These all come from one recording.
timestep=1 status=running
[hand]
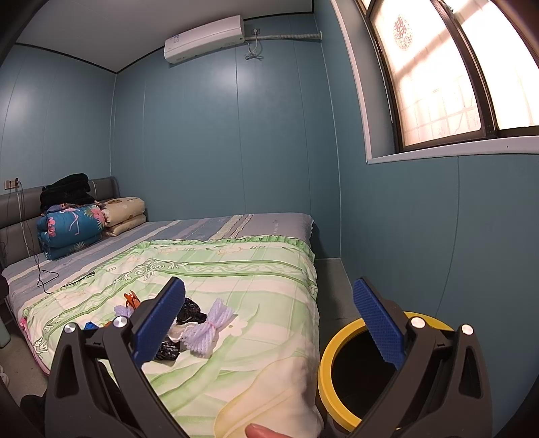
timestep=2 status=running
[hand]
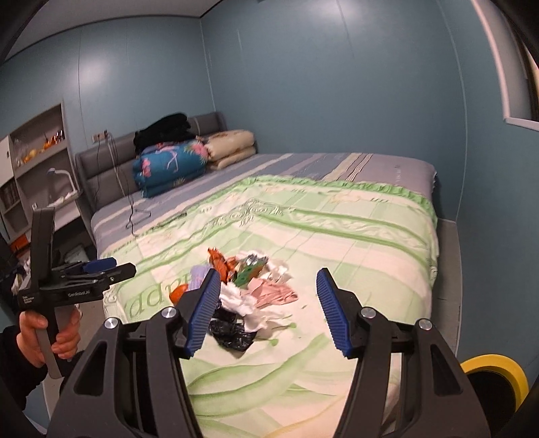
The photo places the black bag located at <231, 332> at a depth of 0.30 m.
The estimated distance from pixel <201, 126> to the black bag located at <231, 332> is 2.44 m.
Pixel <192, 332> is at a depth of 0.07 m.
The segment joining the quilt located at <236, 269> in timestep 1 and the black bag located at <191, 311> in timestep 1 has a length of 0.31 m.
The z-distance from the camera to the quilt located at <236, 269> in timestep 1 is 0.68 m.
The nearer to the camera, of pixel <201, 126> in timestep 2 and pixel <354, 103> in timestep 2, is pixel <354, 103> in timestep 2.
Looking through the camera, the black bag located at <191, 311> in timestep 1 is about 0.37 m away.
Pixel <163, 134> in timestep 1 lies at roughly 1.89 m from the camera.
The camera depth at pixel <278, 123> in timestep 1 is 1.71 m.
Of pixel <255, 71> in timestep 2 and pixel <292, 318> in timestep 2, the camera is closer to pixel <292, 318> in timestep 2.
